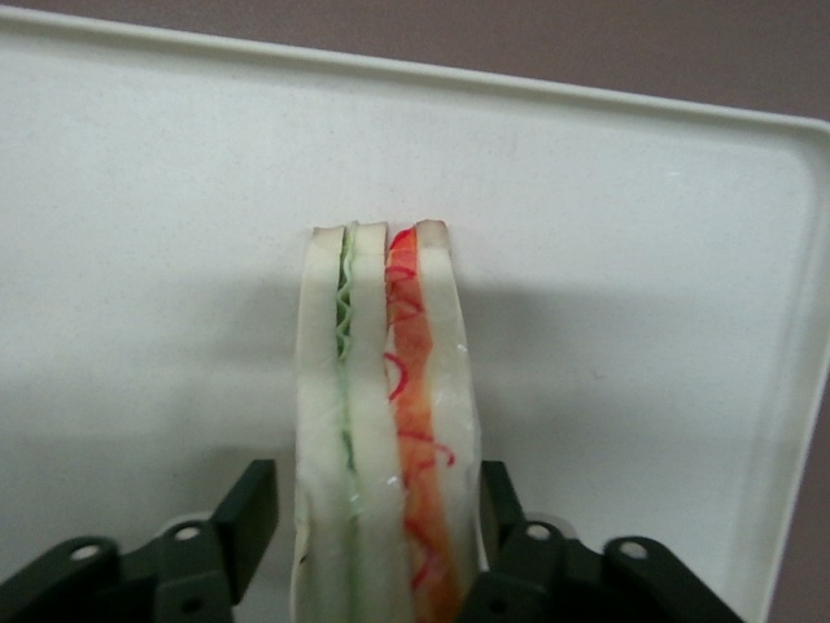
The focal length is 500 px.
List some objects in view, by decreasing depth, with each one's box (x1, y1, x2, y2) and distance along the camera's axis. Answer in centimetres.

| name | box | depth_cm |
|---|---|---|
| white plastic tray | [0, 9, 830, 622] | 20.3 |
| wrapped sandwich | [292, 221, 480, 623] | 13.0 |

